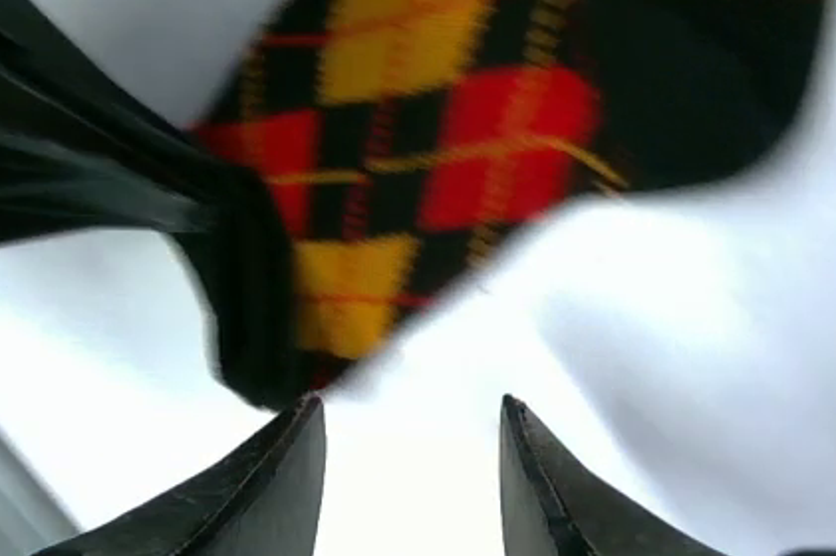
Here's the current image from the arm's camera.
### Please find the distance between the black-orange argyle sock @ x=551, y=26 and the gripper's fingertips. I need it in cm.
8.4

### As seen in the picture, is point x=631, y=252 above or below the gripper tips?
above

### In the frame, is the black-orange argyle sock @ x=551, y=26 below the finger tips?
no

